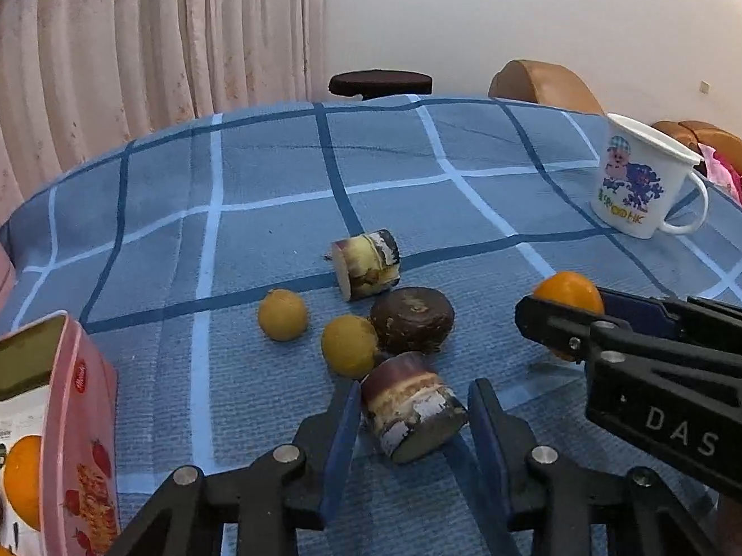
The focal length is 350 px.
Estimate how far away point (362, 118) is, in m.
0.303
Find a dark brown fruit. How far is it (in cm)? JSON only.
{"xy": [412, 319], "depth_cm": 15.1}
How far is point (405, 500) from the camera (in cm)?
11.6
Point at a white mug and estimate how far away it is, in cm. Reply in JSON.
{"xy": [643, 167], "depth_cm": 22.3}
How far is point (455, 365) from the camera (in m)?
0.162
